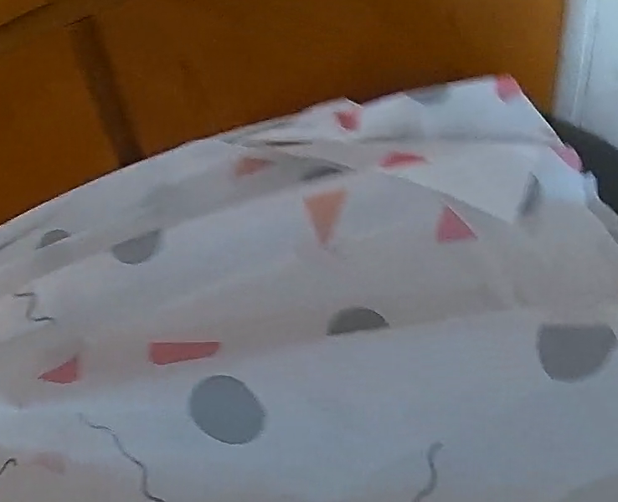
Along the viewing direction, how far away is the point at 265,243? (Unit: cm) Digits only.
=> 28.1
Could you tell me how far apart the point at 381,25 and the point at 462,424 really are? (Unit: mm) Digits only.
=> 312
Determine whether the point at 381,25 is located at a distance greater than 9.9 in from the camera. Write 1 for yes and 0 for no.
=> 1
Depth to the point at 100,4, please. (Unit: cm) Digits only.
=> 30.2
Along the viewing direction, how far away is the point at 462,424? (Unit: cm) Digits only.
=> 17.7
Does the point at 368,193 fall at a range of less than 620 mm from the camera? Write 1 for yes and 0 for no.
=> 1
